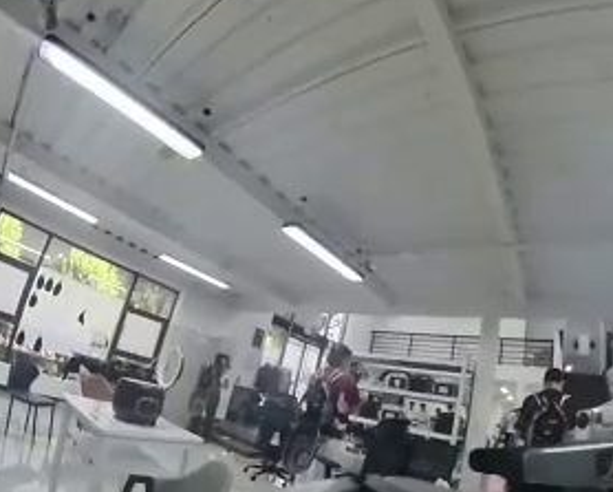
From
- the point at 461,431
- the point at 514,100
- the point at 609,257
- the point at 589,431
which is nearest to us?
the point at 589,431

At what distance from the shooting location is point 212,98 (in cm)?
231.8

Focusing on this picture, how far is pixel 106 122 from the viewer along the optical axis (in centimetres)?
277.1

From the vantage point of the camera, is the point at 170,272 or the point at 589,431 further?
the point at 170,272

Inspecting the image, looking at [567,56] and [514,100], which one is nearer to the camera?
[567,56]

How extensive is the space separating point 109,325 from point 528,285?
587.7 cm

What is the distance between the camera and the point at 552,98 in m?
1.525

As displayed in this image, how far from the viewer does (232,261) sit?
15.583 ft

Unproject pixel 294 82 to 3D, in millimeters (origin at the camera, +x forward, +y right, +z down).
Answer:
(2048, -87, -1011)

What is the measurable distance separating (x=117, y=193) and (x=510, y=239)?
4.160 meters

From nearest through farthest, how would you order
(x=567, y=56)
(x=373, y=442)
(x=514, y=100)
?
(x=567, y=56) → (x=514, y=100) → (x=373, y=442)

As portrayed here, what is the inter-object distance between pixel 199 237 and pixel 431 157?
3.319 metres

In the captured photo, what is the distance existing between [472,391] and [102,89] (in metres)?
4.389

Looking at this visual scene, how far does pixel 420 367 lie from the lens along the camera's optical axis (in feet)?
11.892

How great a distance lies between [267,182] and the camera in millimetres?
3089

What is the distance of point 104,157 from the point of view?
10.784 ft

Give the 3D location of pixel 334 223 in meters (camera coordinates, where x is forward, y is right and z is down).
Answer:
(3.474, 0.281, -0.231)

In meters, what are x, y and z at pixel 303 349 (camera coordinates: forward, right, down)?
(4.736, -0.067, 1.513)

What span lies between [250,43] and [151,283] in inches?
158.45

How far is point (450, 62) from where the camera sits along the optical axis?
1.409 meters

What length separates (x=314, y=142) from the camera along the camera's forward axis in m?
2.480

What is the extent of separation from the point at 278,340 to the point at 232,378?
38.47 inches

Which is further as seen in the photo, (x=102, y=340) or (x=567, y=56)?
(x=102, y=340)
